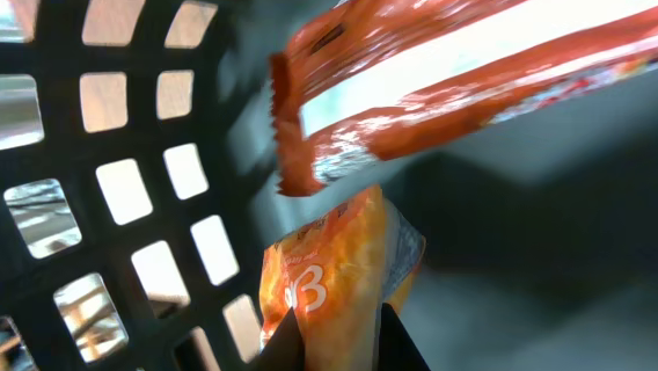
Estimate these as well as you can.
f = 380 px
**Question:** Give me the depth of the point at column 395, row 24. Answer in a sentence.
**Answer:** Relative to the camera, the point at column 395, row 24 sits at a depth of 3.1 in.

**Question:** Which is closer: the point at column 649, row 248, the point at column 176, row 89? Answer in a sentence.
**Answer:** Out of the point at column 649, row 248 and the point at column 176, row 89, closest to the camera is the point at column 649, row 248.

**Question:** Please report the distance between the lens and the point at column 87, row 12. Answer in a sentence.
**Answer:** The z-distance from the camera to the point at column 87, row 12 is 3.6 in.

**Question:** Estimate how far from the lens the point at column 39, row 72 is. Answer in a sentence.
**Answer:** The distance from the camera to the point at column 39, row 72 comes out to 3.7 in.

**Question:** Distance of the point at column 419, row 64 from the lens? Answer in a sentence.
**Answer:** The image puts the point at column 419, row 64 at a depth of 3.0 in.

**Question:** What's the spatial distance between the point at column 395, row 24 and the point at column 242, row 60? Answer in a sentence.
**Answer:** The point at column 395, row 24 and the point at column 242, row 60 are 2.8 in apart.

